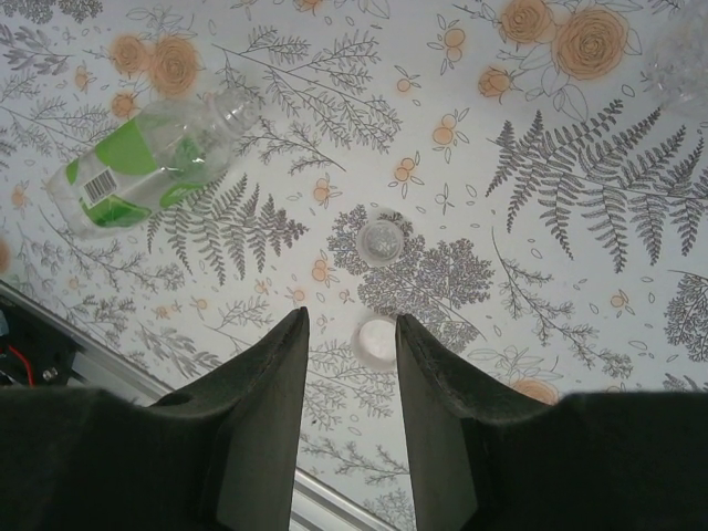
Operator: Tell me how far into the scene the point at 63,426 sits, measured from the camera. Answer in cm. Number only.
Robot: 3.3
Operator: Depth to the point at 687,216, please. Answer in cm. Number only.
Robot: 26.0
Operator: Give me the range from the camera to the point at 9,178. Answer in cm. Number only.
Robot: 39.7
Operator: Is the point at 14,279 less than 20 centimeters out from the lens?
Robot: no
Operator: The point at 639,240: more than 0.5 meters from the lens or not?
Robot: no
